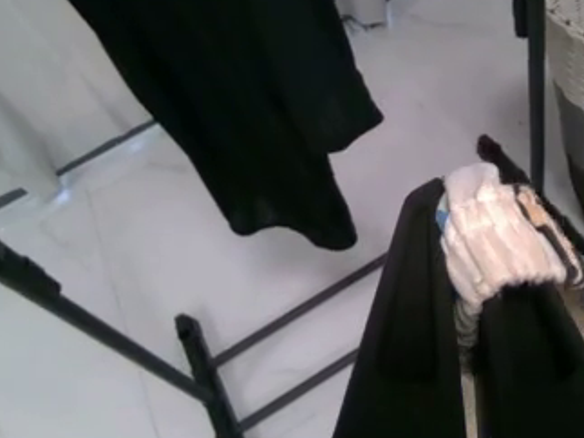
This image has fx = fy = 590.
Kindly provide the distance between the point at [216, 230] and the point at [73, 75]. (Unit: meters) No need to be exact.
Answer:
~0.5 meters
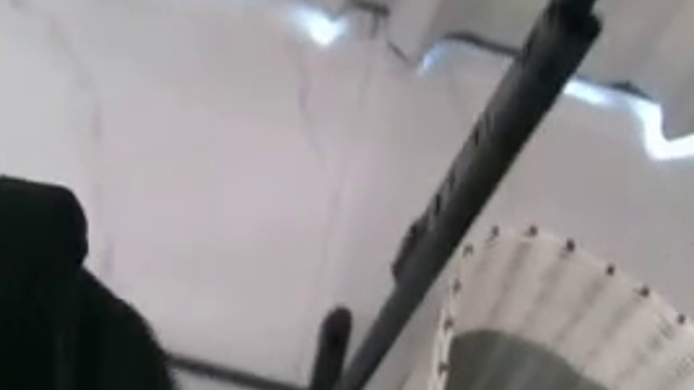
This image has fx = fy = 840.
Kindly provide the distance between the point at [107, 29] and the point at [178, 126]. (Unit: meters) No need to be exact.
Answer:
~0.2 meters
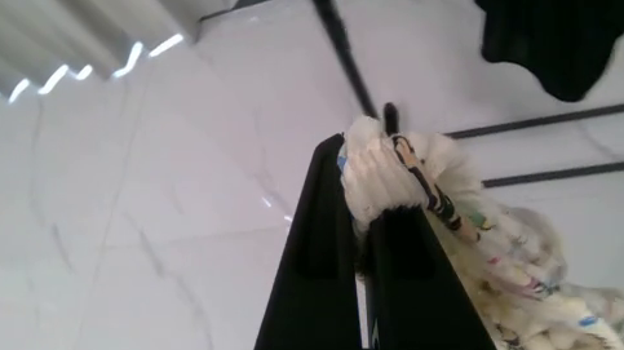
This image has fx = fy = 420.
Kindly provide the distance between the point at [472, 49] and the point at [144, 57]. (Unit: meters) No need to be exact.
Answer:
~1.2 meters
